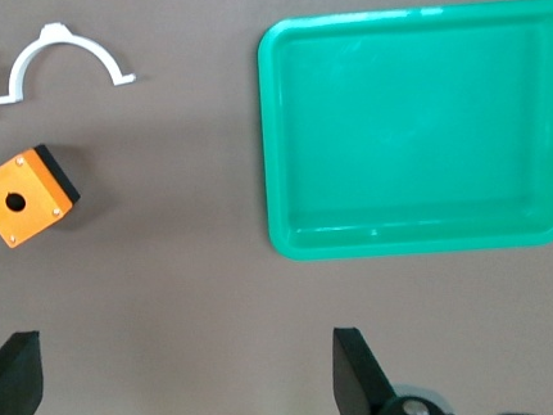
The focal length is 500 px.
Where is the white curved clip relative to my fingertips, in my own frame?
[1] left 16 centimeters, up 15 centimeters and forward 38 centimeters
[2] right 16 centimeters, up 15 centimeters and forward 38 centimeters
[3] right 16 centimeters, down 15 centimeters and forward 38 centimeters
[4] left 16 centimeters, down 15 centimeters and forward 38 centimeters
[1]
